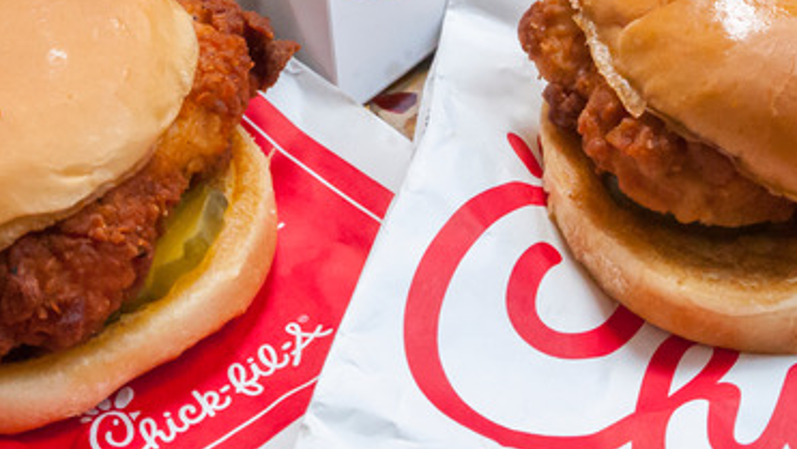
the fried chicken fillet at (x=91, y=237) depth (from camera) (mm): 251
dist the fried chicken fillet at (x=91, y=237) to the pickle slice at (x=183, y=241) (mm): 26
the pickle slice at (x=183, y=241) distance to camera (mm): 272
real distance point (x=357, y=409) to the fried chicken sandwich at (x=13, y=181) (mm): 77
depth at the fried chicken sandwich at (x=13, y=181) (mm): 242
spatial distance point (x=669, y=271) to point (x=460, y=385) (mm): 49
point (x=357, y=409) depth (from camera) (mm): 249
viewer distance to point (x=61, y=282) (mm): 248
